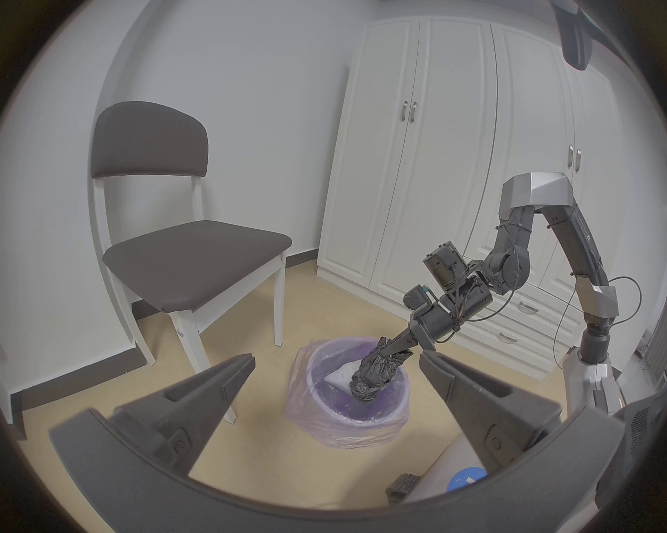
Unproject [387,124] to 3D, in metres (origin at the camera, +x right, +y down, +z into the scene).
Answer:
(0.268, -0.713, 0.724)

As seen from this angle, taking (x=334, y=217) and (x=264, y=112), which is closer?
(x=264, y=112)

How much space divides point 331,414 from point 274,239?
40.6 cm

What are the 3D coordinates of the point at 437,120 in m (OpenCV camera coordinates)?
(0.470, -0.667, 0.594)

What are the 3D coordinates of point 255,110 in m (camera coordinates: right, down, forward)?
(-0.375, -0.759, 0.649)

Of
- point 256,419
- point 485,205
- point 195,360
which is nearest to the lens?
point 195,360

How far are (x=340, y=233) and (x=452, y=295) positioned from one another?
0.86m

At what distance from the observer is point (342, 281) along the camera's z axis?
114.7 centimetres

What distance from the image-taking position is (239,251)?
342mm

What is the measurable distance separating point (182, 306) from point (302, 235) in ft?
3.74

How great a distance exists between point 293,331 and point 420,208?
80.1 centimetres

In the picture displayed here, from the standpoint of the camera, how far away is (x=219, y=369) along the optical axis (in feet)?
0.22

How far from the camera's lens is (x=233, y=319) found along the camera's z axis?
0.73m

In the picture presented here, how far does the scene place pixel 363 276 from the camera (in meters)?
1.03

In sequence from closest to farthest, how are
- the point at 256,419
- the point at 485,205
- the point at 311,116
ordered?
the point at 256,419 → the point at 485,205 → the point at 311,116

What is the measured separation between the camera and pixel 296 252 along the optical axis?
1.31 meters

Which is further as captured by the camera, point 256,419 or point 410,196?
point 410,196

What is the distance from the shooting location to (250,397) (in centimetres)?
44.5

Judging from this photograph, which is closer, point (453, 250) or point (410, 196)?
point (453, 250)

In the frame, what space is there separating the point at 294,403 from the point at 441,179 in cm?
93.5

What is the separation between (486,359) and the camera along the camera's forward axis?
69.5 centimetres

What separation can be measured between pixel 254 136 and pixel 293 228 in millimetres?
616

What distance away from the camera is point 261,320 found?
767 millimetres
